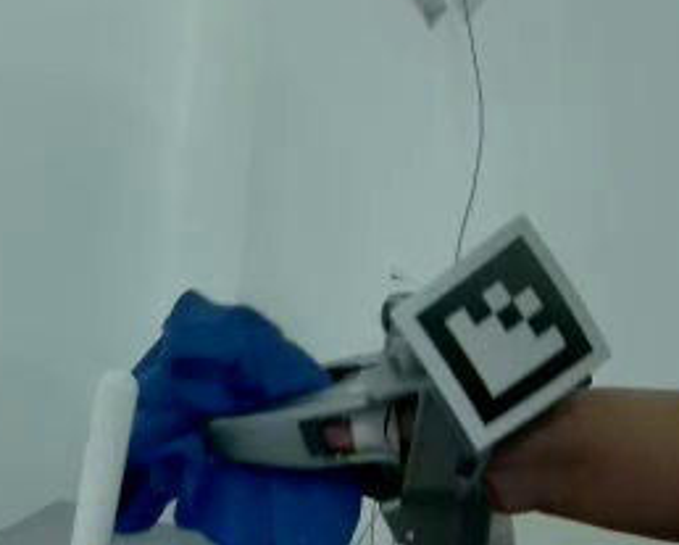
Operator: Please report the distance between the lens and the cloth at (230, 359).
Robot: 0.184 m
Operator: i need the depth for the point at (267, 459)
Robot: 0.182 m
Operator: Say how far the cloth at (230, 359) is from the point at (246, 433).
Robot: 0.039 m
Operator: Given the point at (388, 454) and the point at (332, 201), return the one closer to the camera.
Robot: the point at (388, 454)
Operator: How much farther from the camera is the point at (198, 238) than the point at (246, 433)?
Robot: 0.238 m
